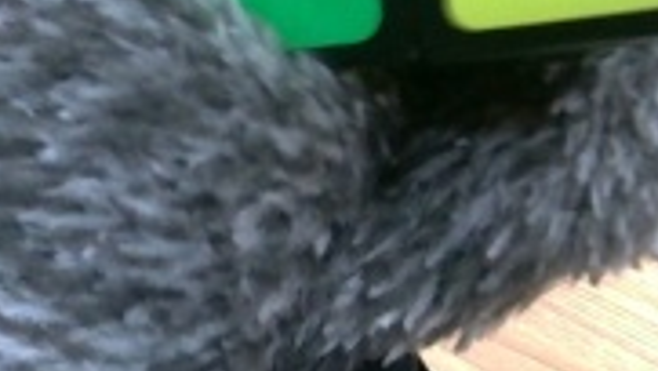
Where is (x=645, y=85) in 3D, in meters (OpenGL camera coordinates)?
(0.028, 0.009, -0.081)

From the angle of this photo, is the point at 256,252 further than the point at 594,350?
No

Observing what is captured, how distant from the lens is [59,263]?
66 millimetres

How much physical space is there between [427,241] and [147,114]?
0.029m

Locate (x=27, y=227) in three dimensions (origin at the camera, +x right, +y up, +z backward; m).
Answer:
(-0.026, -0.004, -0.066)

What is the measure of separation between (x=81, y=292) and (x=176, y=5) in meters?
0.026

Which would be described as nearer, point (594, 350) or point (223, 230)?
point (223, 230)

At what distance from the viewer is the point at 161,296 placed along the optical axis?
68mm

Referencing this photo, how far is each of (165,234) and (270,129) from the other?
0.013 meters

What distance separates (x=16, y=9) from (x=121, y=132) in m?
0.013

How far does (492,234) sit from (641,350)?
157mm

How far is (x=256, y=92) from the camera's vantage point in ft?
0.224

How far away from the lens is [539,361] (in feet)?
0.704

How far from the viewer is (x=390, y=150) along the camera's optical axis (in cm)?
7.8

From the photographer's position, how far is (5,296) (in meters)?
0.066

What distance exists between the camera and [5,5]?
6.2 cm

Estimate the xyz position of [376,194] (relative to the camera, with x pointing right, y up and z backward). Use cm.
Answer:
(0.4, -0.1, -7.7)

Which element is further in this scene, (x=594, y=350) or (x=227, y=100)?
(x=594, y=350)

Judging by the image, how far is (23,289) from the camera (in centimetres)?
6.6

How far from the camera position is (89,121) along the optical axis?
0.065m
